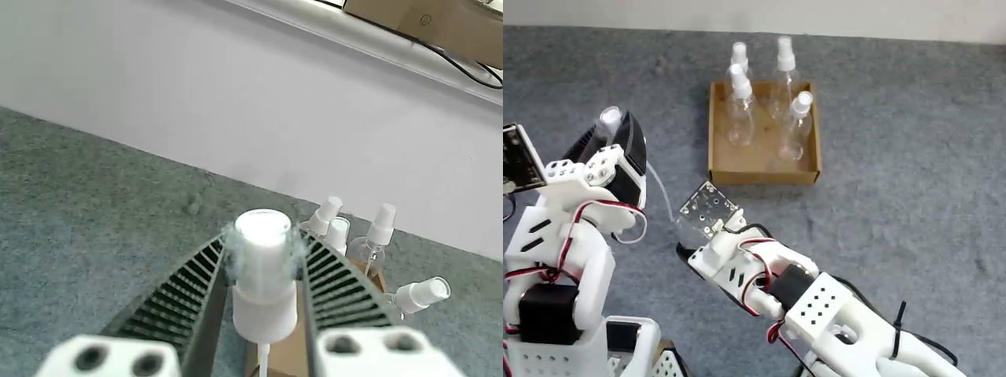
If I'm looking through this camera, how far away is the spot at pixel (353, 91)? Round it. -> 44cm
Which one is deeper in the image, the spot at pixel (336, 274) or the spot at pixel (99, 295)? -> The spot at pixel (99, 295)
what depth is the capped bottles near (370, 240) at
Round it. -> 36cm
